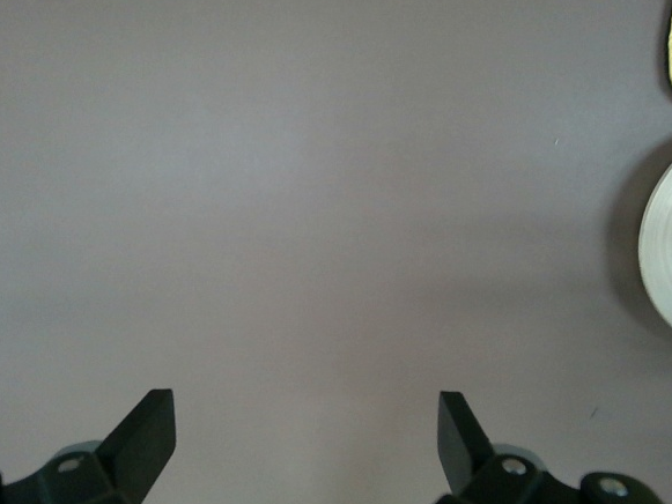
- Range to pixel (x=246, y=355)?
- Somewhere near 65.8 centimeters.
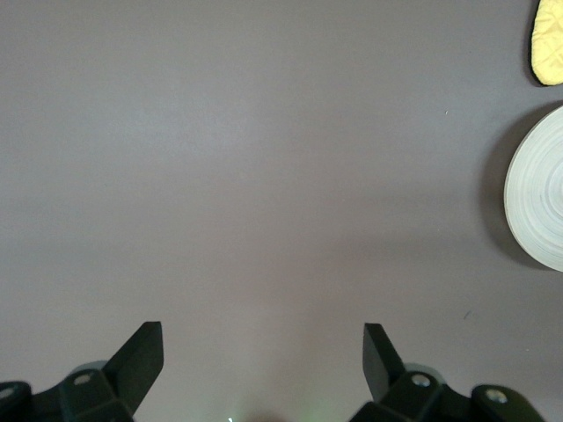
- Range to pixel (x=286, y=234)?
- Somewhere near 63.3 centimeters.
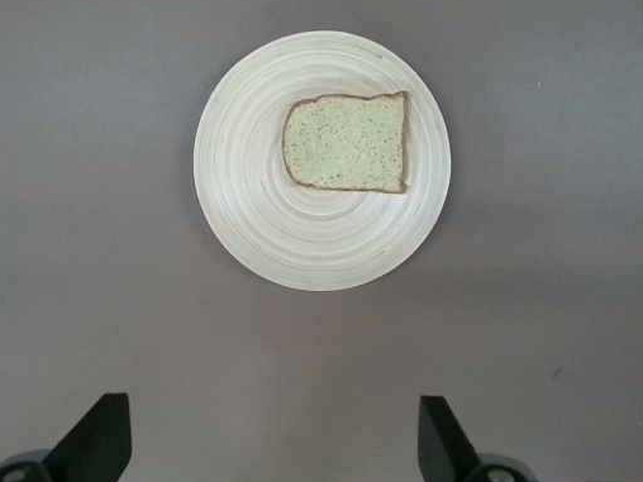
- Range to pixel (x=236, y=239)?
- Somewhere near 61.9 centimeters.
